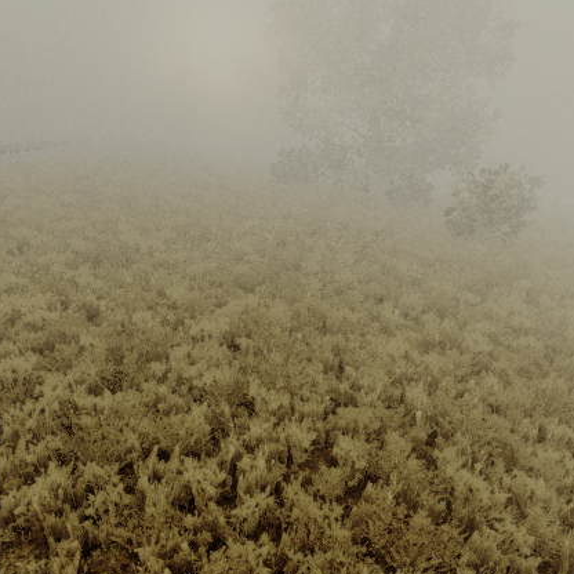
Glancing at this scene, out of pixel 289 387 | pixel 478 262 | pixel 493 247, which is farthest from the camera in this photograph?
pixel 493 247

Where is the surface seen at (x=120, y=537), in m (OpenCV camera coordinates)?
(-1.52, 2.29, 3.83)

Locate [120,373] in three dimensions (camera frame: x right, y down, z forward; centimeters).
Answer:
(-246, 128, 636)

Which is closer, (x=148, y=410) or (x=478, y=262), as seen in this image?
(x=148, y=410)

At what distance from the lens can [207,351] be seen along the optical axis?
6967 millimetres

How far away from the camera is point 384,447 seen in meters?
5.18

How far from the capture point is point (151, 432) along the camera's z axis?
4766mm

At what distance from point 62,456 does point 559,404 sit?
21.7ft

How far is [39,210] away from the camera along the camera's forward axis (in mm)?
15467

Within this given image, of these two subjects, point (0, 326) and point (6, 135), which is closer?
point (0, 326)

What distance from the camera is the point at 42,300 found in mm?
7273

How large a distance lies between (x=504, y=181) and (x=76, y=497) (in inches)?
758

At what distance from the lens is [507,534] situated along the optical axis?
4162 millimetres

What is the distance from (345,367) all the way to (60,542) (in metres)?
4.45

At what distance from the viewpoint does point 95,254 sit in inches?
433

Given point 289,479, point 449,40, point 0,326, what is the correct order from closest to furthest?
point 289,479
point 0,326
point 449,40

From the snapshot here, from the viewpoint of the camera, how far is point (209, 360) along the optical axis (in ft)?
21.6

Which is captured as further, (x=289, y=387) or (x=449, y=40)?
(x=449, y=40)

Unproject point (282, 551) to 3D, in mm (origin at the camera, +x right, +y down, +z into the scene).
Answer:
(-47, 2328, 3724)

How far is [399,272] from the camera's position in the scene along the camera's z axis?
1179 cm

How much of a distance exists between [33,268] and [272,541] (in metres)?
8.27

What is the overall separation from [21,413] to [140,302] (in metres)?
3.50
